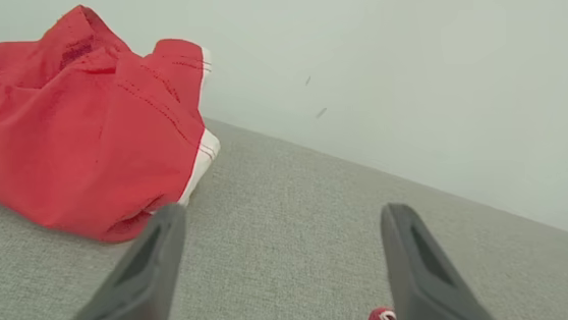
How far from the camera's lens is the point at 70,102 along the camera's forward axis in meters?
0.30

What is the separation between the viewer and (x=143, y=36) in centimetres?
59.2

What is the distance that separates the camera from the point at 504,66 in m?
0.64

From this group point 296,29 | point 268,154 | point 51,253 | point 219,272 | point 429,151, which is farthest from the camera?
point 429,151

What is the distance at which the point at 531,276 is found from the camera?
41.4 cm

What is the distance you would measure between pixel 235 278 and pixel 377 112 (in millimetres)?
412

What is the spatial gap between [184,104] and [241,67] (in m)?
0.31

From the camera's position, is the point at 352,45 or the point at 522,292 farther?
the point at 352,45

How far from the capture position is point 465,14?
1.997 feet

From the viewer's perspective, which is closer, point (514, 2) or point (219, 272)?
point (219, 272)

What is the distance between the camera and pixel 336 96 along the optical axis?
636mm

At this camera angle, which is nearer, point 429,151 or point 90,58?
point 90,58

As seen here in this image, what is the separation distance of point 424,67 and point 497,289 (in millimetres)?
336

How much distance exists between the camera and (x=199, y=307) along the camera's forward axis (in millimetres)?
258

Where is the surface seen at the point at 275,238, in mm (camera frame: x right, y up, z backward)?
(-5, -54, -332)

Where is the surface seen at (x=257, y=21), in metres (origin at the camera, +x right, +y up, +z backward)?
(-0.030, 0.162, -0.596)

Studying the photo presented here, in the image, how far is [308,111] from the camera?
64.0cm

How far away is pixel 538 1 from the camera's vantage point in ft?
1.99

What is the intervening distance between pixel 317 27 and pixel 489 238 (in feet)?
1.03

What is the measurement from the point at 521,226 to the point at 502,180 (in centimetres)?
19.7

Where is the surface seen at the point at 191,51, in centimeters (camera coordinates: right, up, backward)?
(-5.9, 7.0, -32.7)

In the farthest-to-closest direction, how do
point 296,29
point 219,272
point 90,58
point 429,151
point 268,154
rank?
point 429,151, point 296,29, point 268,154, point 90,58, point 219,272

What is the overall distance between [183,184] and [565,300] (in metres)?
0.33
